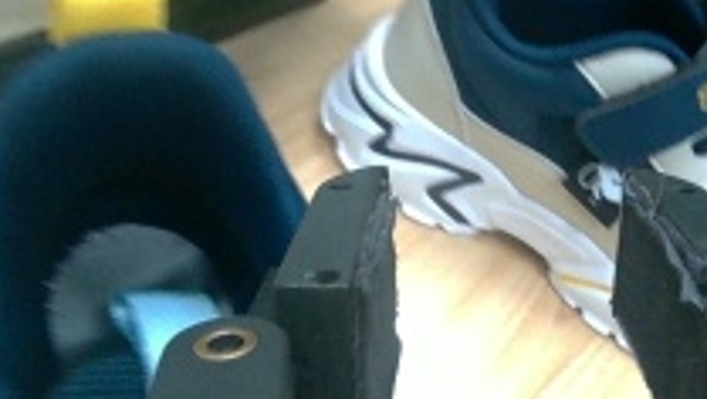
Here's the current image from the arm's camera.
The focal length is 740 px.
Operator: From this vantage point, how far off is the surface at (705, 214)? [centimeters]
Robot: 9 centimeters
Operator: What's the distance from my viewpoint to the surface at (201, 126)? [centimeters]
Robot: 16 centimeters
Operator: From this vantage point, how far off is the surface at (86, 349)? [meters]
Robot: 0.16 meters
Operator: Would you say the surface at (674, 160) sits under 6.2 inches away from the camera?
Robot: no
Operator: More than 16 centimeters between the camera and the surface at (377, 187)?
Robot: no
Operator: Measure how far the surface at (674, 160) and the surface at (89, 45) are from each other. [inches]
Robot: 6 inches
